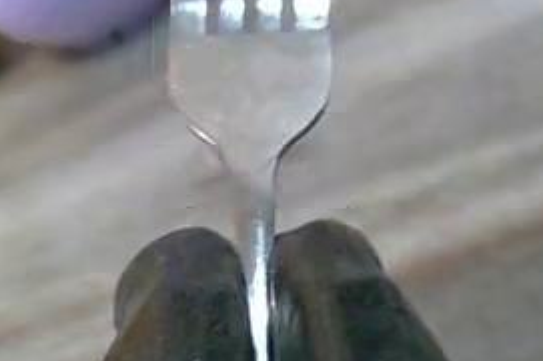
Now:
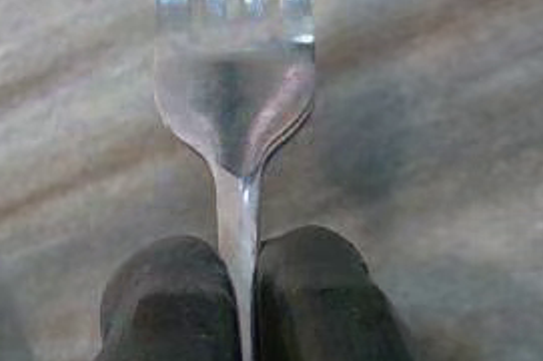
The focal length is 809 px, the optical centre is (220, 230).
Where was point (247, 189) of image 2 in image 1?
moved
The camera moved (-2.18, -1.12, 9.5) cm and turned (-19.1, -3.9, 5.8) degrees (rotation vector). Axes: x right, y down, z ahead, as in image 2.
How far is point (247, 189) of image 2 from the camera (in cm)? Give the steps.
Match in image 1: it moved, so can't triangulate
Depth by eye ≈ 11.2 cm
